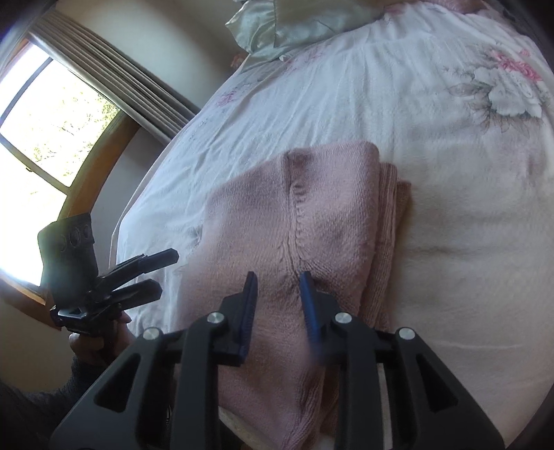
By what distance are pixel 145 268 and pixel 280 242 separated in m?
0.175

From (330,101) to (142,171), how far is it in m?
1.267

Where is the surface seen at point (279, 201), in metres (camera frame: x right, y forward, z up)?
(0.002, 0.179, 0.021)

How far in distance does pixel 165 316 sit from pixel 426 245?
0.387 meters

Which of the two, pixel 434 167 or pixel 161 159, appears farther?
pixel 161 159

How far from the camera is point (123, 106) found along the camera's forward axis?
33.63 inches

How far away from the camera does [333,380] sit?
0.107 metres

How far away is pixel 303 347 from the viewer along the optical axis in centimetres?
11.7

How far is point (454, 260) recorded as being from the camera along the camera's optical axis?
0.391 feet

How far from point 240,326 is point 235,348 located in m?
0.011

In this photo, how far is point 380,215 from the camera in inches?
5.37

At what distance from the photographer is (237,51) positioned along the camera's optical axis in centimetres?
149.9

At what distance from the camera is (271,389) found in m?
0.120

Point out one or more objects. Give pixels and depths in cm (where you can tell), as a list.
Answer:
- sweater (277, 215): 17.3 cm
- curtain (114, 73)
- window (45, 118)

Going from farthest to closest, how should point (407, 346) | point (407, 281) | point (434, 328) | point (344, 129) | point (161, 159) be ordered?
point (161, 159)
point (344, 129)
point (407, 281)
point (434, 328)
point (407, 346)

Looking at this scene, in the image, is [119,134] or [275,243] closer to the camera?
[275,243]

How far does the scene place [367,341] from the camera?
0.067 metres

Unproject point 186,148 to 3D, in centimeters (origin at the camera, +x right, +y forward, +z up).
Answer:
(-26.3, 54.7, 22.8)
